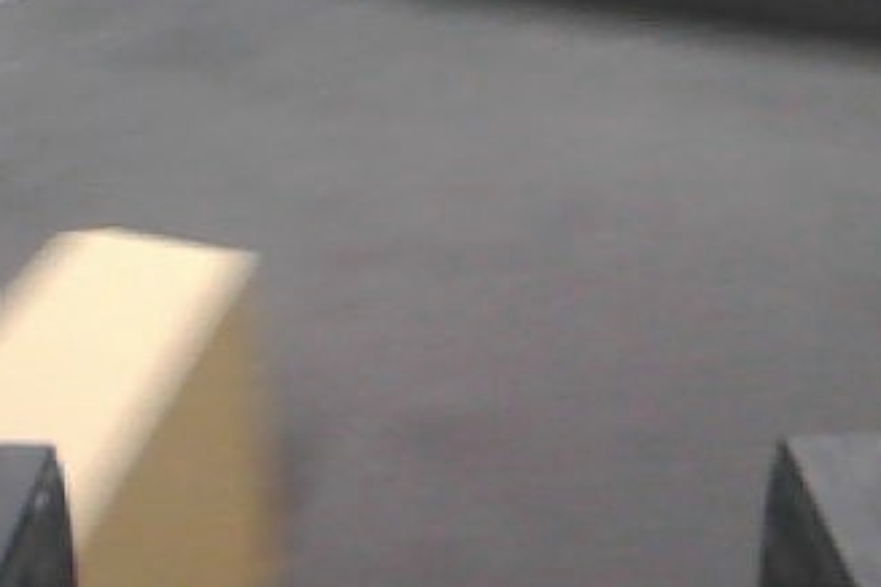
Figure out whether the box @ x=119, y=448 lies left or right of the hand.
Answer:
Left
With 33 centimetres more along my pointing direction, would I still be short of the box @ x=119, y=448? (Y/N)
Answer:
N
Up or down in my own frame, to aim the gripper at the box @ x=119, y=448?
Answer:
Down
